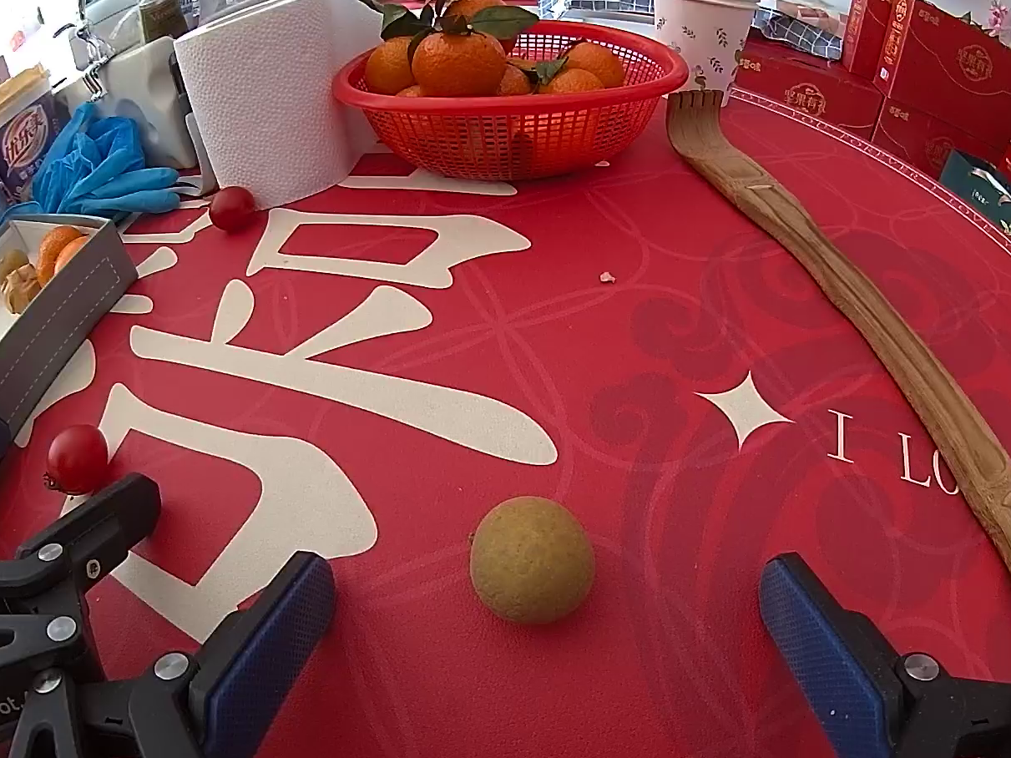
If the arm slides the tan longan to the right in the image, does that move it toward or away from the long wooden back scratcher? toward
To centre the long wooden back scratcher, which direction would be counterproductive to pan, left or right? left
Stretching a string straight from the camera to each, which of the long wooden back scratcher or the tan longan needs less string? the tan longan
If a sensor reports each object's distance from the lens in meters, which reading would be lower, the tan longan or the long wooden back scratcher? the tan longan
